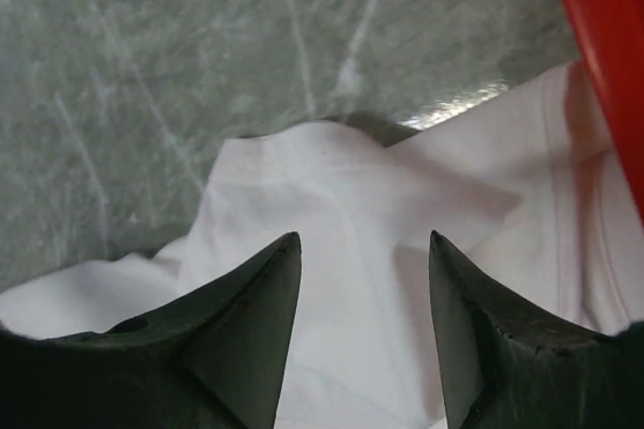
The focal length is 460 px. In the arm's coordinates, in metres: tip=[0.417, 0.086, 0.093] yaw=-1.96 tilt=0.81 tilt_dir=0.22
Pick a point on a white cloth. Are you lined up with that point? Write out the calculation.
White cloth: pixel (517, 178)
Going straight down, the gripper lands at: (426, 209)
Gap right in the picture ≈ 0.033 m
Gap up in the picture ≈ 0.016 m
Picture right, in the arm's axes = (cos(yaw), sin(yaw)) = (cos(-1.96), sin(-1.96)) = (-0.379, -0.925)
Picture up, in the arm's axes = (-sin(yaw), cos(yaw)) = (0.925, -0.379)
Move = gap right * picture right + gap up * picture up = 0.033 * (-0.379, -0.925) + 0.016 * (0.925, -0.379) = (0.002, -0.037) m
Target = tip + move = (0.417, 0.086) + (0.002, -0.037) = (0.419, 0.049) m
Distance to move = sqrt(0.002^2 + (-0.037)^2) = 0.037 m
Lined up (within 0.02 m)? 0.037 >= 0.02, so no
